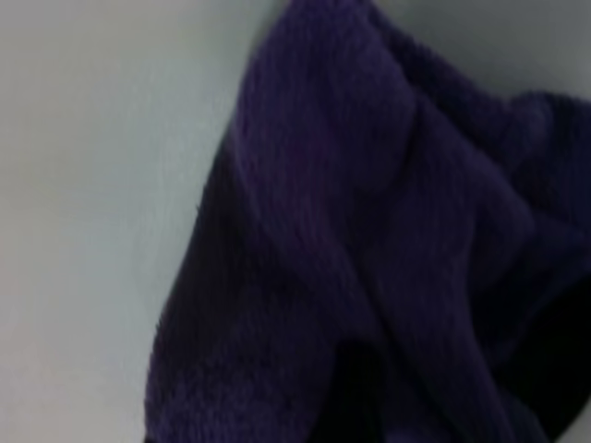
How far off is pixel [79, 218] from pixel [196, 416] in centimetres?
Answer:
6.3 centimeters
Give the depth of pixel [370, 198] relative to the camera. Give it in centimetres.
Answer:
13.0 centimeters
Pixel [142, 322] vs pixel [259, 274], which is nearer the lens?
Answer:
pixel [259, 274]
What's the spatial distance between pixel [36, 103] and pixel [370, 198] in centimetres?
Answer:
8.8 centimeters
